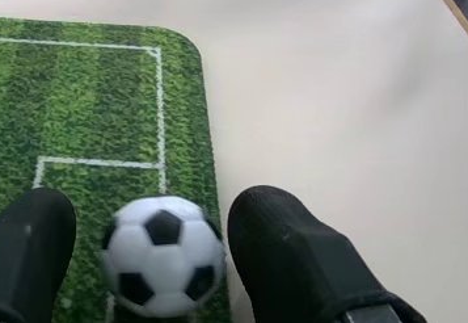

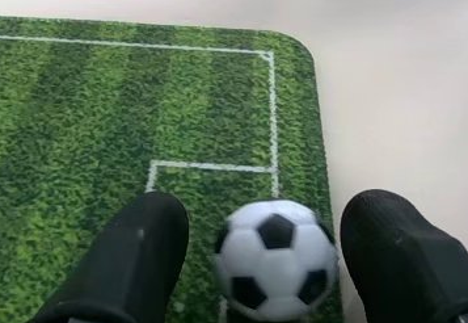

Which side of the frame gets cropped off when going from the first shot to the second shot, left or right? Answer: Right
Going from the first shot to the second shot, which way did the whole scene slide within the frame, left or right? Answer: Right
